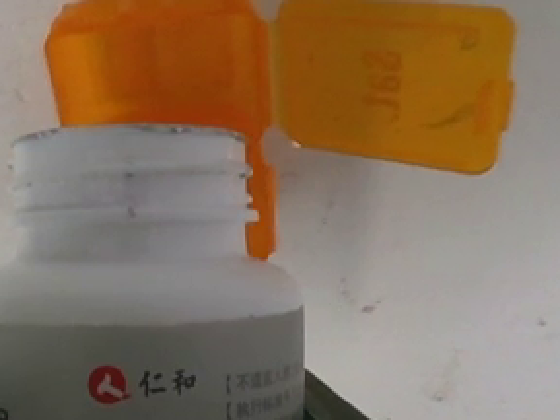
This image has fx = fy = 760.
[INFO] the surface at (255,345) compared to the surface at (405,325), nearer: The surface at (255,345).
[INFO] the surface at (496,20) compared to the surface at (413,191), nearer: The surface at (496,20).
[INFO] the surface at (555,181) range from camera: 7.5 inches.
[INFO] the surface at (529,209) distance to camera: 7.6 inches.
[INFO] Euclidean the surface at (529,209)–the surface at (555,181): 0.3 inches.
